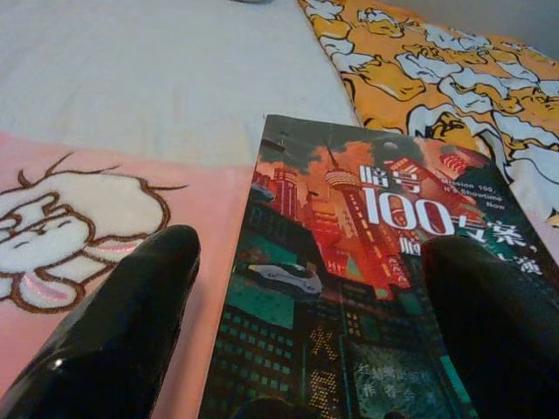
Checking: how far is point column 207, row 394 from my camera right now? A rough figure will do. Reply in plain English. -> The camera sees point column 207, row 394 at a depth of 10 centimeters.
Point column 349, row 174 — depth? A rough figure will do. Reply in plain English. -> Seen from the camera, point column 349, row 174 lies at a depth of 19 centimeters.
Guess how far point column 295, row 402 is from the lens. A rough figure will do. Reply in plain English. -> The camera depth at point column 295, row 402 is 10 centimeters.
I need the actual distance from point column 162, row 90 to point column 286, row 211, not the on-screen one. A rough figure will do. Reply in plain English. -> In the real scene, point column 162, row 90 and point column 286, row 211 are separated by 41 centimeters, point to point.
